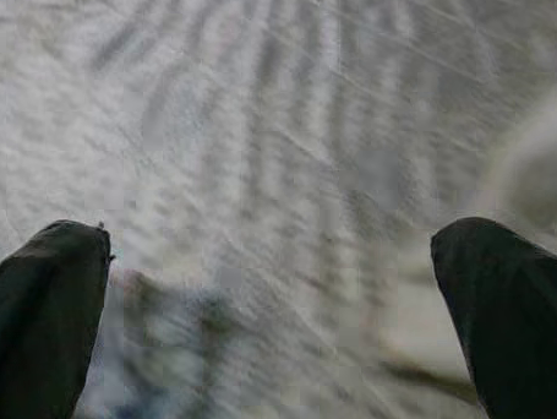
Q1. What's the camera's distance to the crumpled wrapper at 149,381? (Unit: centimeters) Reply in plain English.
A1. That's 22 centimetres.

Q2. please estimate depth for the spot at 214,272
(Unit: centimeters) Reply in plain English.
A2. About 28 centimetres from the camera.

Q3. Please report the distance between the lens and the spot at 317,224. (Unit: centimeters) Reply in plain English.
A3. Maybe 31 centimetres.

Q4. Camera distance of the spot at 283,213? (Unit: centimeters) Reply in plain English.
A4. Maybe 32 centimetres.

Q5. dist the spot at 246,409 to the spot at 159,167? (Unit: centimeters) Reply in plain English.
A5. approx 18 centimetres

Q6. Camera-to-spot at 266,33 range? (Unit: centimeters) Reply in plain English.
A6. Close to 50 centimetres.

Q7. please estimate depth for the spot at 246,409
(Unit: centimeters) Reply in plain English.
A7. 23 centimetres, roughly.

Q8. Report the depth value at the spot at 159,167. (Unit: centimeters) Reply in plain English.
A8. 34 centimetres, roughly.

